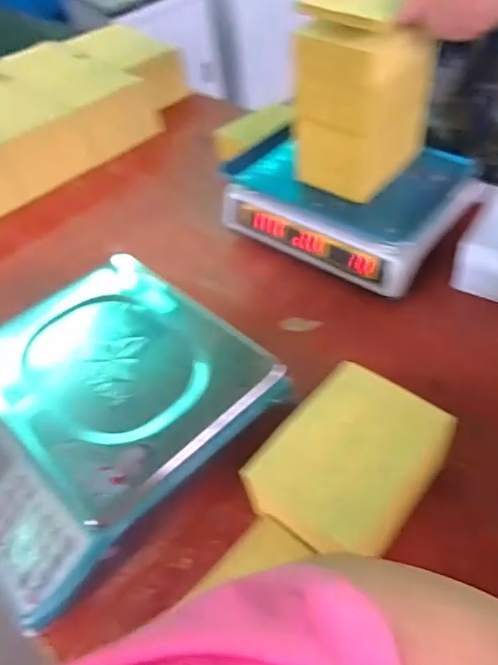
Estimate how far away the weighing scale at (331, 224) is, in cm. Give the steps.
Opposite edges: (239, 156), (437, 244)
Actual span ≈ 35.0 cm
Span in the image = √((437 - 239)² + (244 - 156)²) = 217 px
Focal length ≈ 530 px
Distance from the camera = focal length · actual span / span in the image = 530 · 35.0 / 217 = 85.5 cm
